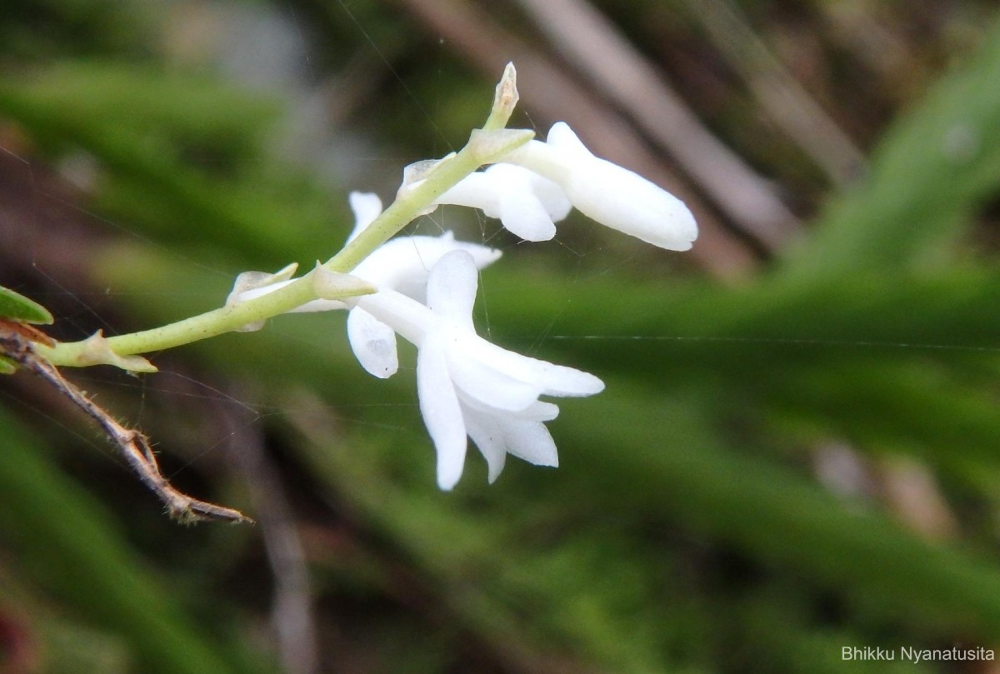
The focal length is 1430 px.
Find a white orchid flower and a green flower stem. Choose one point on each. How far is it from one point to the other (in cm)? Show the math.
White orchid flower: pixel (378, 272), depth ≈ 4.8 cm
Green flower stem: pixel (338, 263), depth ≈ 4.3 cm
Gap in the image plane ≈ 0.1 cm
Depth gap = 4.8 - 4.3 = 0.5 cm
Straight-line distance = √(gap in the image plane² + depth gap²) = √(0.1² + 0.5²) = 0.5 cm
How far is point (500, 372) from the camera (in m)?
0.044
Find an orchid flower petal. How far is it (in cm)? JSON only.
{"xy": [441, 412], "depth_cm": 4.2}
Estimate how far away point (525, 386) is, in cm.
4.2
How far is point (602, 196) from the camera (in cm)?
4.4
